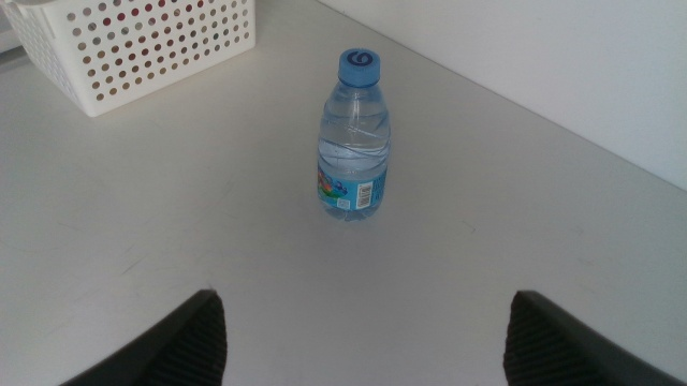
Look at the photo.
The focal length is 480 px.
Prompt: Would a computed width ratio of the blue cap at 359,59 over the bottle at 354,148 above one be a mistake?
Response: Yes.

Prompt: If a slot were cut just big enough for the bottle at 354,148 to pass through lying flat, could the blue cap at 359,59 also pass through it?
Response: Yes.

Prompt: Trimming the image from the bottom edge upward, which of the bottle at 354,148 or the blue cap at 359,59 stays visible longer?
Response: The blue cap.

